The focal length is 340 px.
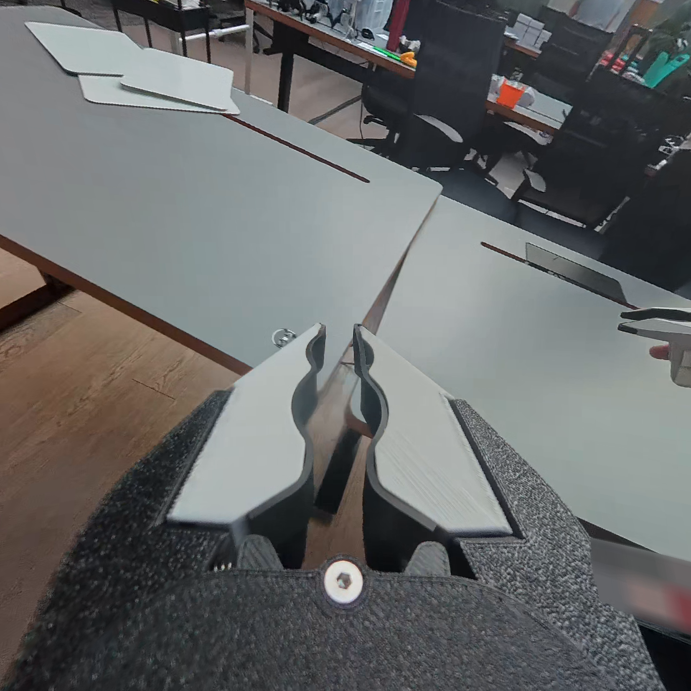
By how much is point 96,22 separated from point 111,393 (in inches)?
169.33

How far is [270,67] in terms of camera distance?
3.873 metres

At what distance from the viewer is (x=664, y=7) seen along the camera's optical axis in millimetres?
4725

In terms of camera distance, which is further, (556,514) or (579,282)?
(579,282)

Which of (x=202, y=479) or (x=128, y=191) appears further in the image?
(x=128, y=191)

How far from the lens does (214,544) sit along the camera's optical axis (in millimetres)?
58

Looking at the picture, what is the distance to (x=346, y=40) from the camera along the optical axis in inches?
69.64

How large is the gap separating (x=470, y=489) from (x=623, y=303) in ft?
3.263

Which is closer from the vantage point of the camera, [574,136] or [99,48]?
[99,48]

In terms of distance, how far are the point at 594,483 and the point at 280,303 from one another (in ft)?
1.648

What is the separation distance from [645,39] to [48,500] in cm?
530.7

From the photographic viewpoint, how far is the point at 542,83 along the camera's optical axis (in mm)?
3316

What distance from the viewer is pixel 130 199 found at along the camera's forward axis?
1.797 feet

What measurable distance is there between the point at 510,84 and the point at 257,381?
220.8 centimetres

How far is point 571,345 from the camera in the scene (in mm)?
657

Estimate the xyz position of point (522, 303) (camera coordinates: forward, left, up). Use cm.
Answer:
(71.2, -36.5, 8.3)

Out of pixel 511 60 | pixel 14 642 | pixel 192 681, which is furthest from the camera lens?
pixel 511 60

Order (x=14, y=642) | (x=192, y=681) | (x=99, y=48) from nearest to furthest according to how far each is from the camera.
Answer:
(x=192, y=681), (x=14, y=642), (x=99, y=48)

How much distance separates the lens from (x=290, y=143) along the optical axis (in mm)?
837

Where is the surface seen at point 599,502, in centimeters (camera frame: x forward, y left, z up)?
(44.3, -33.6, -21.0)

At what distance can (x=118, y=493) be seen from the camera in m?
0.066

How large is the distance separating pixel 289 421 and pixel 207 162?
75.1cm

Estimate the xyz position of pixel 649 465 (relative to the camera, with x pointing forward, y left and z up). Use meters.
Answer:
(0.509, -0.458, -0.183)
